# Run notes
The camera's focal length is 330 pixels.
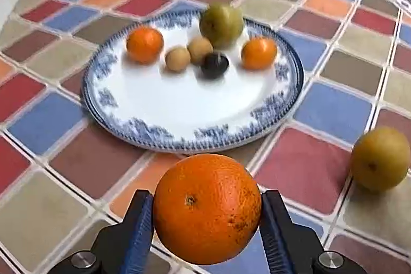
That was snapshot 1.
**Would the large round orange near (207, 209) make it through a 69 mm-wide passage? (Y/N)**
Y.

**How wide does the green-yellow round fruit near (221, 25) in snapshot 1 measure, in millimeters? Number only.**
49

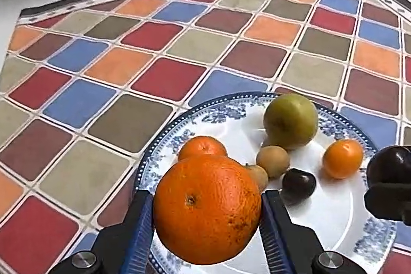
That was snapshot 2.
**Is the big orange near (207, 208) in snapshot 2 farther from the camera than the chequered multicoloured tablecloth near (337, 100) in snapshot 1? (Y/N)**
N.

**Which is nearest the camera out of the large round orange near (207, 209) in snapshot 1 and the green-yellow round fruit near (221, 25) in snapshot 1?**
large round orange

